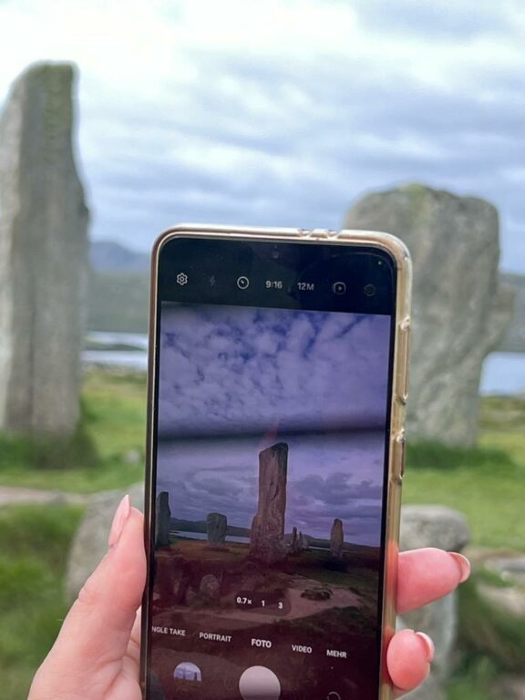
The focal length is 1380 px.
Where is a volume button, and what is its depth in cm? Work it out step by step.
Position in the image: (404, 359)
Edges: (403, 403), (406, 318)
Size in the image = √((406 − 403)² + (403 − 318)²) = 85 px
Actual size ≈ 2.4 cm
Depth = focal length × actual size / size in the image = 1380 × 2.4 / 85 = 39.0 cm
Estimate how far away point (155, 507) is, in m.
0.405
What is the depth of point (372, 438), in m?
0.391
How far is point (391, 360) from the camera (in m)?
0.391
